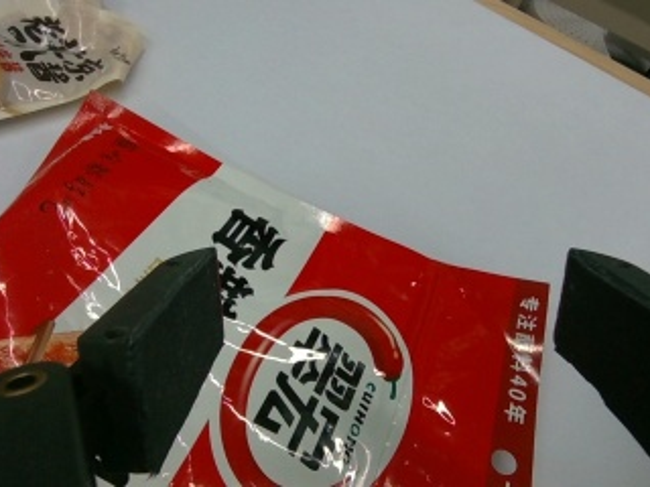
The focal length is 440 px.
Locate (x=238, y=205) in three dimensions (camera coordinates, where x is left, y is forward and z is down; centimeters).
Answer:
(3.7, 19.3, -1.6)

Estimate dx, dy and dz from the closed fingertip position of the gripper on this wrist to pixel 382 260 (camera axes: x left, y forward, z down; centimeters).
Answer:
(-1.1, 8.4, 0.1)

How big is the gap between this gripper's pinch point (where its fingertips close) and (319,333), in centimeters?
6.5

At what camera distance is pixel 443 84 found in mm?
298

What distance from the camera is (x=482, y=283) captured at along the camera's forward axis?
18.8cm

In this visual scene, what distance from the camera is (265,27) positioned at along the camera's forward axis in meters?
0.303

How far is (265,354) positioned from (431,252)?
9.3 centimetres

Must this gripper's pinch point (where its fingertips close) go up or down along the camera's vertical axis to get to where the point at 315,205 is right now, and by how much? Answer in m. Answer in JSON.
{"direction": "up", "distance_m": 0.024}

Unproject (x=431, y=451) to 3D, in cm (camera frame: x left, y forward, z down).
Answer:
(-3.5, 14.3, 6.8)

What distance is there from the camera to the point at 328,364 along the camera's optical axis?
160 millimetres

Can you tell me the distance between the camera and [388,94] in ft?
0.916

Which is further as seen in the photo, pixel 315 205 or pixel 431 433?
pixel 315 205

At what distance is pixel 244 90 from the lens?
25.7cm

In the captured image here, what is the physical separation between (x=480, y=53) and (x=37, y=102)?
0.294m

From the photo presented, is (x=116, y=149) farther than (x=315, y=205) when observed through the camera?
No

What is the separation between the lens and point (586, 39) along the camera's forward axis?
1568mm

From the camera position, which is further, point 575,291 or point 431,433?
point 431,433

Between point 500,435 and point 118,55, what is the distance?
0.258 meters

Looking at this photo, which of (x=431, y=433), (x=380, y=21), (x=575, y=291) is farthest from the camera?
(x=380, y=21)

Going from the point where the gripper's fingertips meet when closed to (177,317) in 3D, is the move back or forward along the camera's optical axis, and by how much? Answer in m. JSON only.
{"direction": "back", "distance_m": 0.033}

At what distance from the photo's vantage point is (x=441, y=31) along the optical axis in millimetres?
345

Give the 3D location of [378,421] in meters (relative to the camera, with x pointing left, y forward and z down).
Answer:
(-0.018, 0.149, 0.060)

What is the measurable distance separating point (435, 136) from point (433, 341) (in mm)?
138

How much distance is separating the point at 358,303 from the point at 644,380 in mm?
116

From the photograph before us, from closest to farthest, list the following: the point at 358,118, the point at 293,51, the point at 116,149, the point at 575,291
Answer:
the point at 575,291, the point at 116,149, the point at 358,118, the point at 293,51

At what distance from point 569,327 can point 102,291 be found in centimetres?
14.2

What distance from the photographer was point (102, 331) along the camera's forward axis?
0.067 metres
